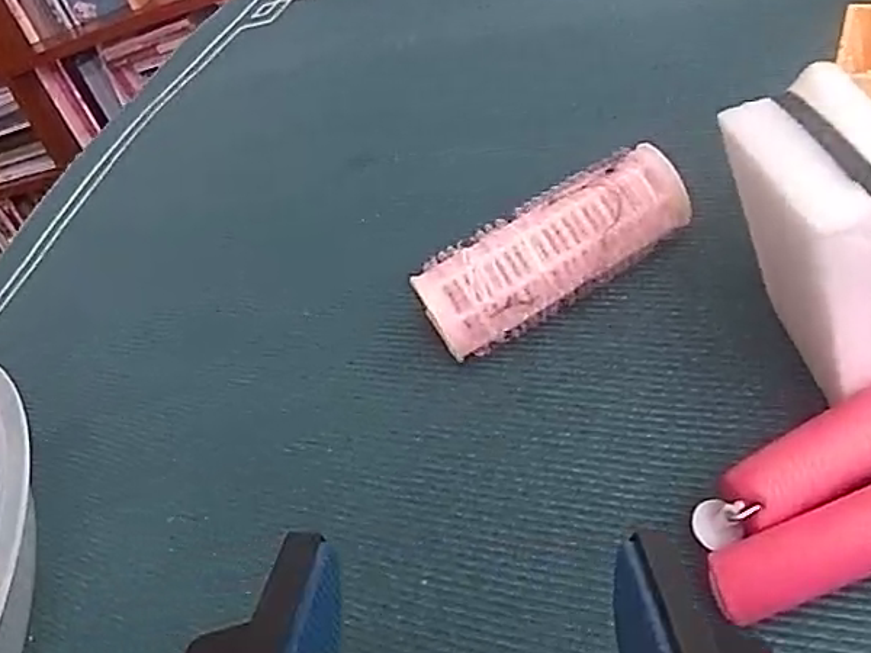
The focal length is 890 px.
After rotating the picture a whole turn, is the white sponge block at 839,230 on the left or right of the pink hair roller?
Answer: Right
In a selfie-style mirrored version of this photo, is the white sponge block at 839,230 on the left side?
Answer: Yes
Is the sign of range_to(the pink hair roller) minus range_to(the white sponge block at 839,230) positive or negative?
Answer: Positive
